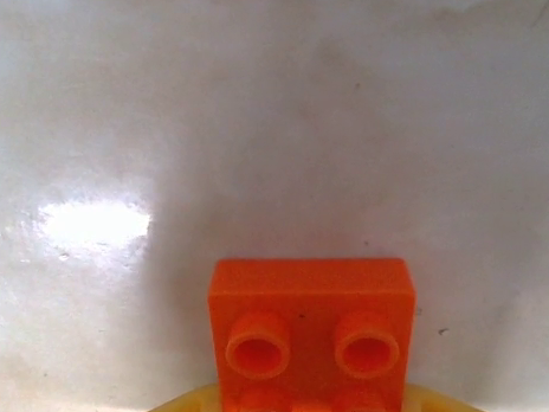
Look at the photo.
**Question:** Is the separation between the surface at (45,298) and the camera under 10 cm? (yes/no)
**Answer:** Yes

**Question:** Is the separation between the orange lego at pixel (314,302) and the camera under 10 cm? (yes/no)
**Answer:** Yes

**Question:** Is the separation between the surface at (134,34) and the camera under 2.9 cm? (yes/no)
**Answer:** No

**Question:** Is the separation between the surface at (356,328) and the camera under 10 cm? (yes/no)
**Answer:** Yes

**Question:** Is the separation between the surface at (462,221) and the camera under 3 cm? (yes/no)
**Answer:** No

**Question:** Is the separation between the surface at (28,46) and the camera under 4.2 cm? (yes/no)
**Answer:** No

